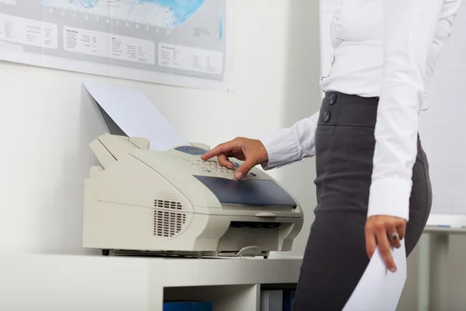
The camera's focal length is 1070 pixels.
Can you estimate how long the fax machine at pixel (182, 203) is? Roughly is fine.
=> Approx. 0.5 m.
Can you estimate how long the white sheet of paper at pixel (136, 115) is? Roughly is fine.
=> Approx. 0.3 m.
Of the fax machine at pixel (182, 203) and the white sheet of paper at pixel (136, 115), which is a longer way from the camera?
=> The white sheet of paper.
How much distance separates the camera from the machine front panel at pixel (247, 191)? Roughly is fine.
=> Approx. 2.5 m.
